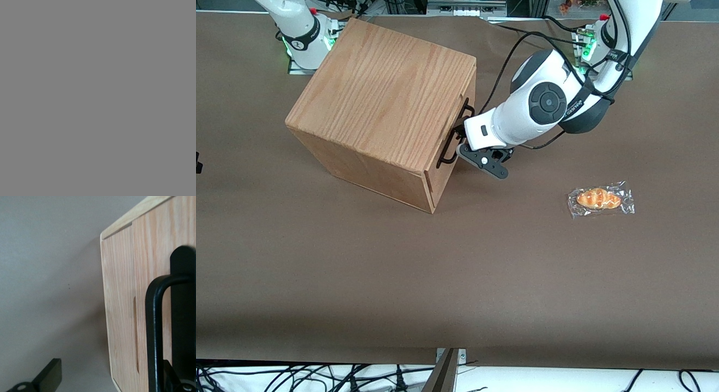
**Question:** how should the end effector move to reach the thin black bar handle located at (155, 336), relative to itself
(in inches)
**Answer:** Right: 1.4 in, up: 1.3 in, back: 1.5 in.

